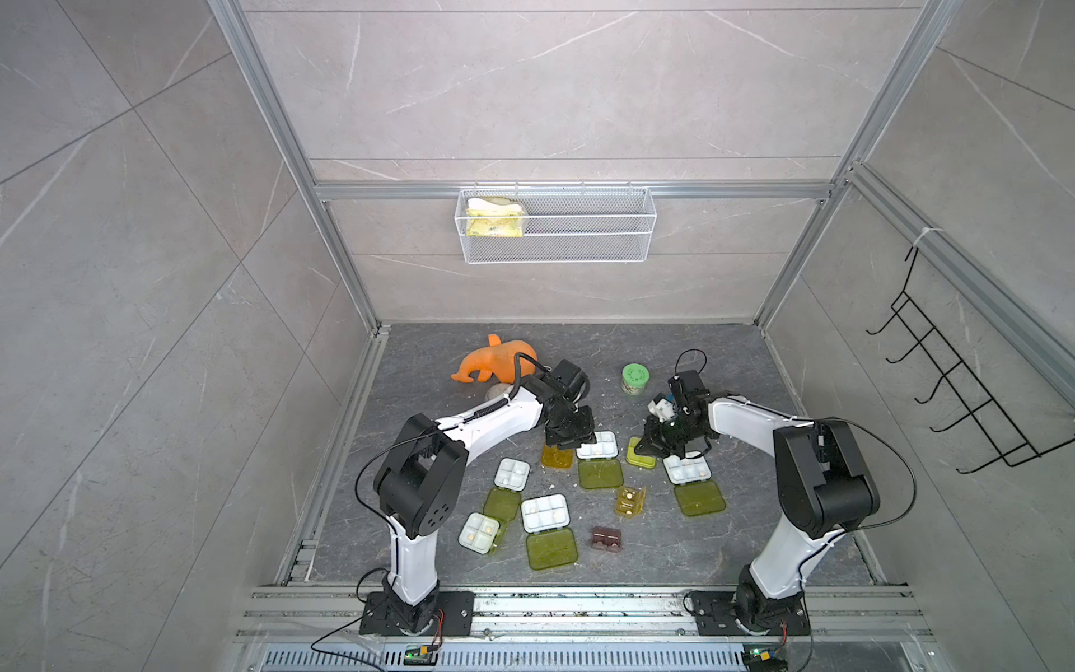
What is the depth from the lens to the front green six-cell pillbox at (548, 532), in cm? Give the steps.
Edges: (527, 536), (570, 527)
Real span ≈ 9.0 cm
Span in pixels = √((570 - 527)² + (536 - 527)²) = 44 px
Focal length ≈ 410 px
Depth = focal length × real span / span in pixels = 410 × 9.0 / 44 = 83.9 cm
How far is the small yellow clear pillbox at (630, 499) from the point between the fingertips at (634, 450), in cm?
11.0
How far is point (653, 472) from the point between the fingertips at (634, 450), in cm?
6.6
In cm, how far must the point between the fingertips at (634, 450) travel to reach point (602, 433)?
8.6
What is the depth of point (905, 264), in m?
0.75
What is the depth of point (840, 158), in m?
0.90
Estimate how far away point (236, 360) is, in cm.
73.7
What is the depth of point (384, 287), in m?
1.17
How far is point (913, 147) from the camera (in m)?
0.76
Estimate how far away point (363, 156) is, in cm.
89.0
